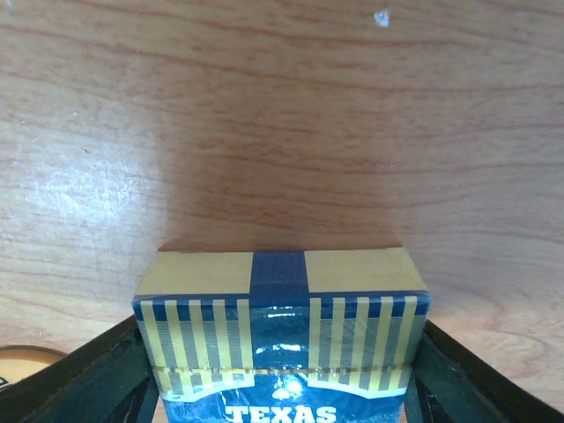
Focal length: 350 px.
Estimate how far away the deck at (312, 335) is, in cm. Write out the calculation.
Physical size ~ 6.3 cm
Edges: (141, 335), (420, 335)
Size in the image = 420 - 141 = 279 px
Depth = focal length * physical size / size in the image = 350 * 6.3 / 279 = 7.9 cm
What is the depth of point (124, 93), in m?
0.071
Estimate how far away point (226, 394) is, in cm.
8.5
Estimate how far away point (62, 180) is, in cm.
7.9
